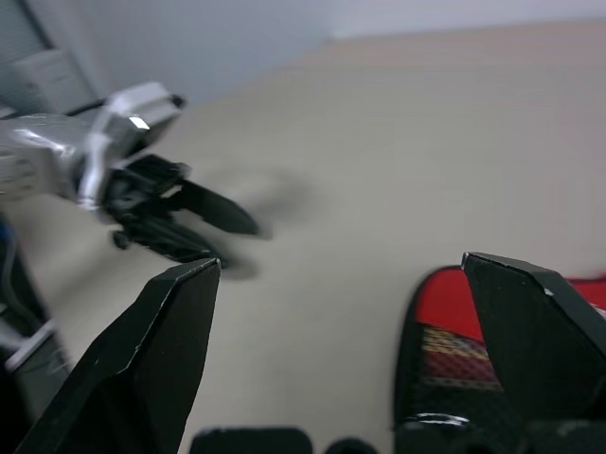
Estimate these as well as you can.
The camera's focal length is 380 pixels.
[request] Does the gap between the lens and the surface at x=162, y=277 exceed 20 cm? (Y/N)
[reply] N.
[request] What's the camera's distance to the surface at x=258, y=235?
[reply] Approximately 32.1 cm.
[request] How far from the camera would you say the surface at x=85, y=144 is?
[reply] Approximately 28.8 cm.
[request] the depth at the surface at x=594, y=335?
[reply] Approximately 6.1 cm.
